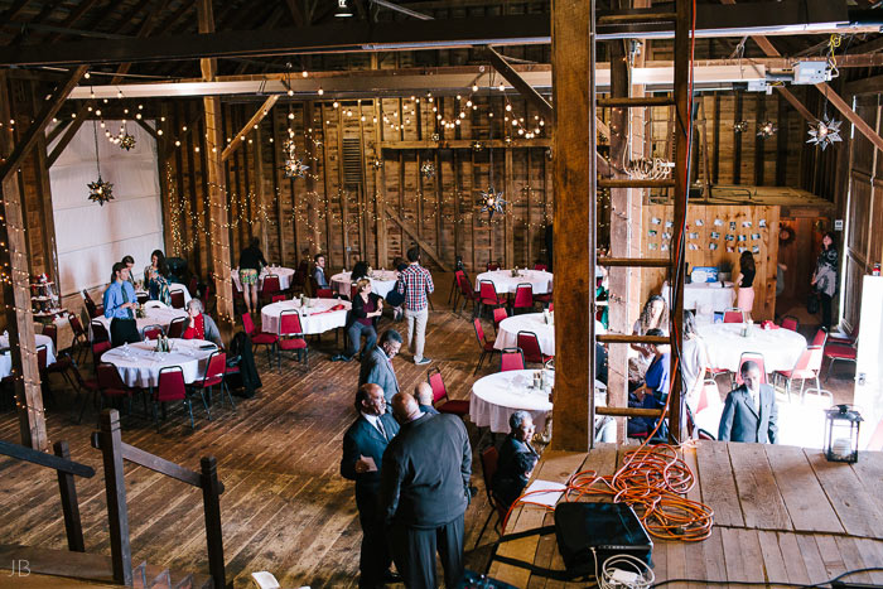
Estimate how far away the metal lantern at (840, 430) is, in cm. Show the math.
Opposite edges: (845, 404), (842, 462)
Physical size ≈ 26.9 cm
Apparent size = √((845 − 842)² + (462 − 404)²) = 58 px
Focal length ≈ 800 px
Distance from the camera = focal length × physical size ÷ apparent size = 800 × 26.9 ÷ 58 = 371.0 cm
